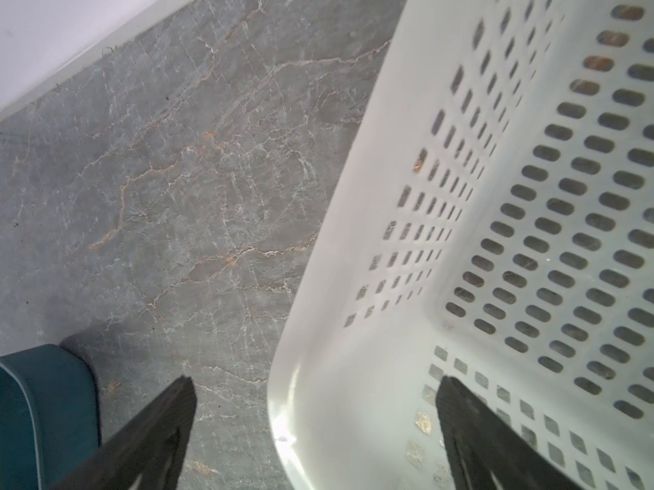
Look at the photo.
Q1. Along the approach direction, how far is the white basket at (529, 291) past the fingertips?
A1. 5.2 centimeters

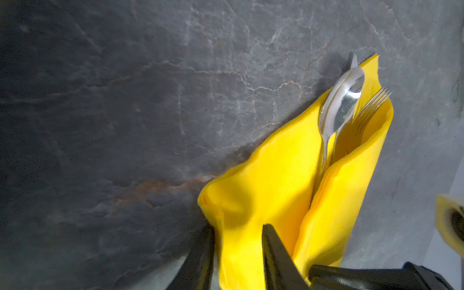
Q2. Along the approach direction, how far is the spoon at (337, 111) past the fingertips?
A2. 4.7 centimeters

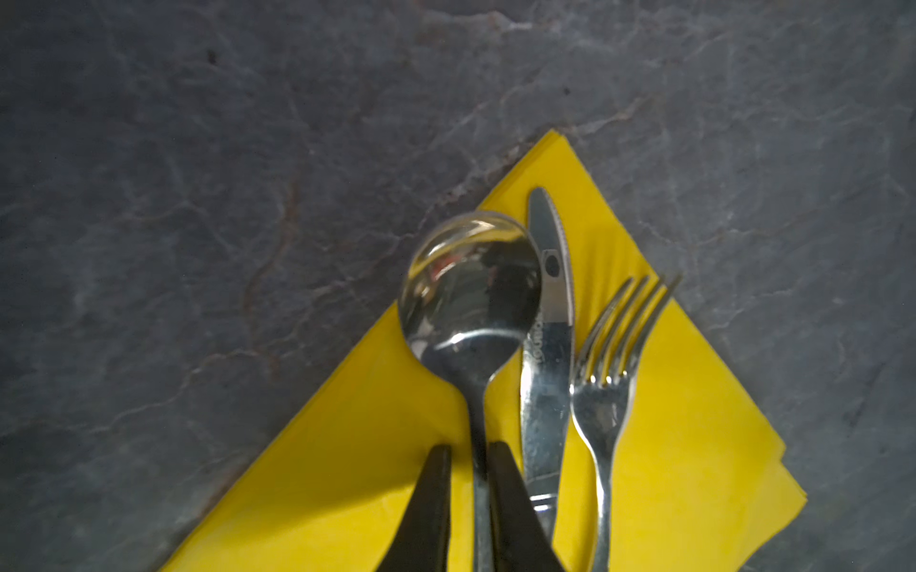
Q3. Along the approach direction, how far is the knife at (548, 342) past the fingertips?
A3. 1.0 centimeters

